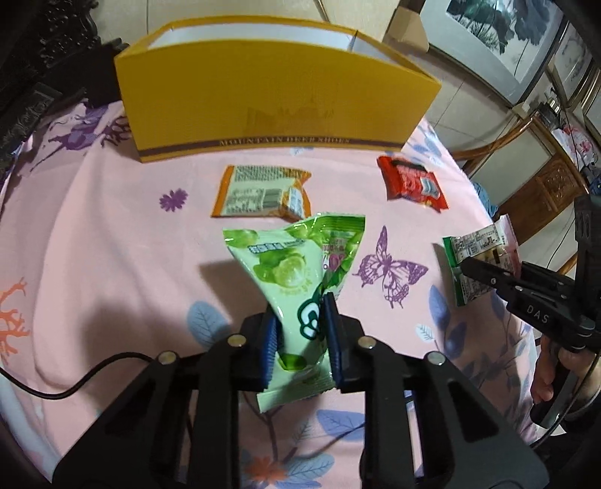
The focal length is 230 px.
Estimate the depth separation of the orange-edged snack packet at (261, 194) relative to the light green lime-print snack packet at (297, 263). No need to be exact. Around 3 in
Give the 3D distance separating the point at (431, 312) and the orange-edged snack packet at (261, 194). No need to be exact. Around 7 in
How much distance separates the camera from the pink floral tablecloth at (113, 233)? No need to be exact. Around 6 in
Range to the point at (456, 167)? No need to be exact. Around 12 in
What's the camera depth reading for the tall yellow cardboard box at (278, 94)? No need to be exact. Around 7 in
Straight-line distance, the pink floral tablecloth at (113, 233) to the tall yellow cardboard box at (278, 94)? No need to be exact. Around 7 in
